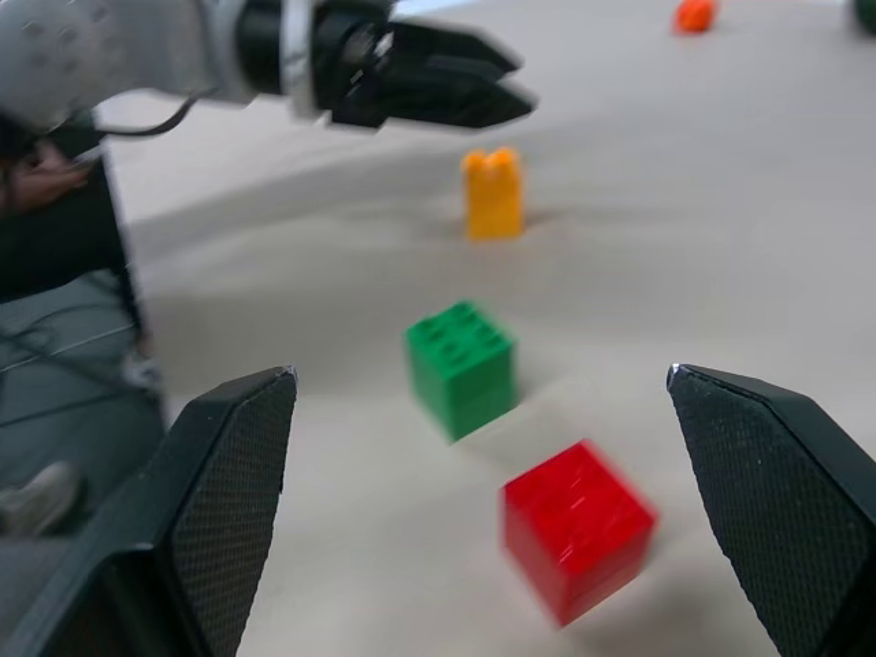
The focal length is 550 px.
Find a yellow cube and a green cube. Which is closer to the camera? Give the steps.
Yellow cube: pixel (493, 195), depth: about 28.7 cm
Green cube: pixel (464, 367), depth: about 18.1 cm
Depths: 18.1 < 28.7
Closer to the camera: green cube
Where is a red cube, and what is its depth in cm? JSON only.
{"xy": [575, 529], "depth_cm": 13.3}
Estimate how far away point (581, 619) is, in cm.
15.4
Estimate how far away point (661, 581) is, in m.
0.158
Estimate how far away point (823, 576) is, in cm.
6.3
